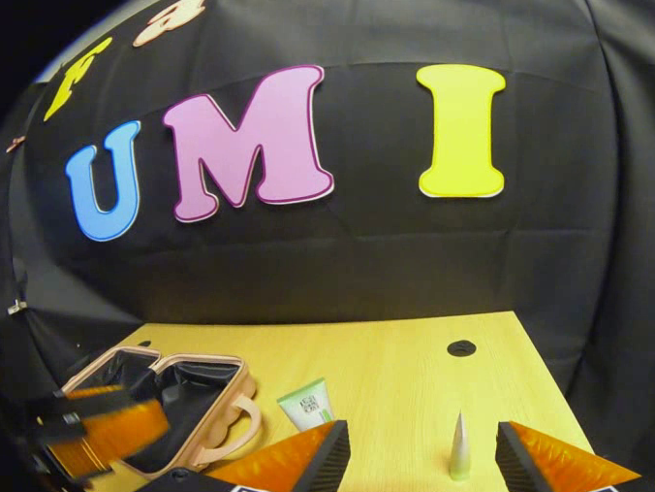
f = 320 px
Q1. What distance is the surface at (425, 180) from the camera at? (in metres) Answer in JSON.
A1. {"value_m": 0.538}

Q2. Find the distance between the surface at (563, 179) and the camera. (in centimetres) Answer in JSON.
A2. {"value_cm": 47.6}

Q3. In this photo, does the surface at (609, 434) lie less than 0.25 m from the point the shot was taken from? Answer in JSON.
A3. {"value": false}

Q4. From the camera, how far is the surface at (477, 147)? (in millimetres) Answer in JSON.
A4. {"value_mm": 497}

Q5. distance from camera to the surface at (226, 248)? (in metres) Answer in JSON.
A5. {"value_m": 0.665}

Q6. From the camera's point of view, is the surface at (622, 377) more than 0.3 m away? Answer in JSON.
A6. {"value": true}

